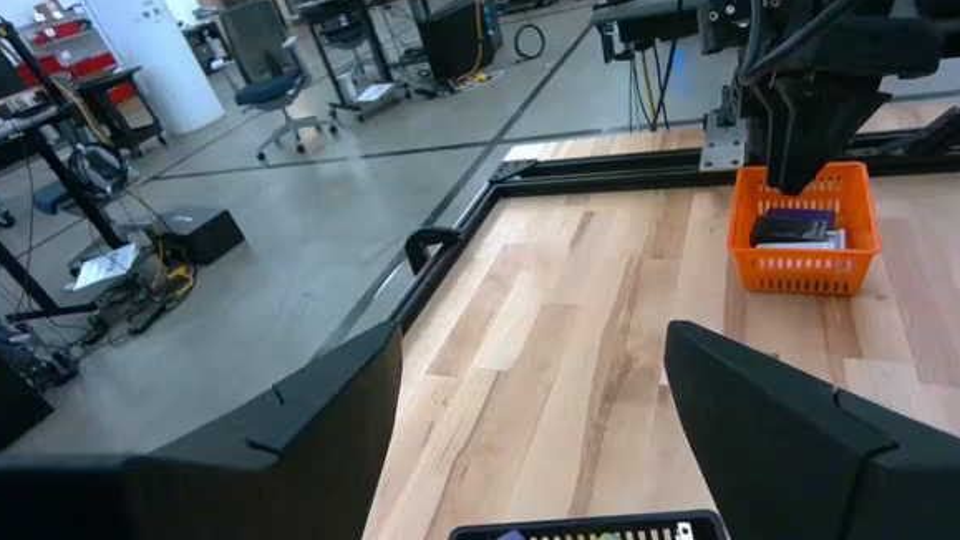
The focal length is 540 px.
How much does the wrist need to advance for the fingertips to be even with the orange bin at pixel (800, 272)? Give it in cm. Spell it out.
Thirty-three centimetres
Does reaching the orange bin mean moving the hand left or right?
Right
